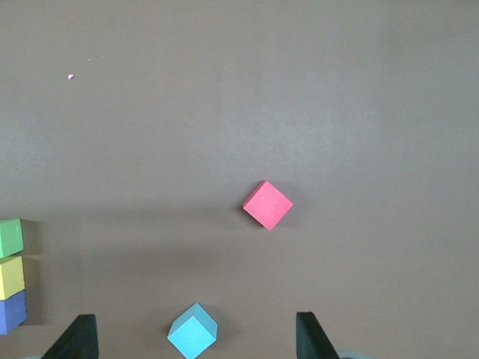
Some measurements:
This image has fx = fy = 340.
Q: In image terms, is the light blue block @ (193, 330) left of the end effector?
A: Yes.
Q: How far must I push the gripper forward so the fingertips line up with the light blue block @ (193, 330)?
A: 38.6 centimeters.
